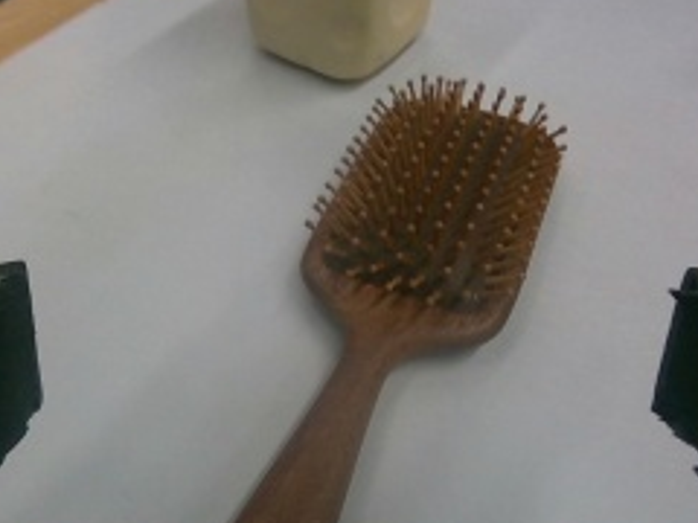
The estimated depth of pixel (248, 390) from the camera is 228mm.
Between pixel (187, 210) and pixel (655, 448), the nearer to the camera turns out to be pixel (655, 448).
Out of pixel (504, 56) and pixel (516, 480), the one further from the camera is pixel (504, 56).
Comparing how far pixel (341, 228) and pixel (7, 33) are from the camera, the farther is pixel (7, 33).
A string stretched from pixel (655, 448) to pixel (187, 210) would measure 205mm.
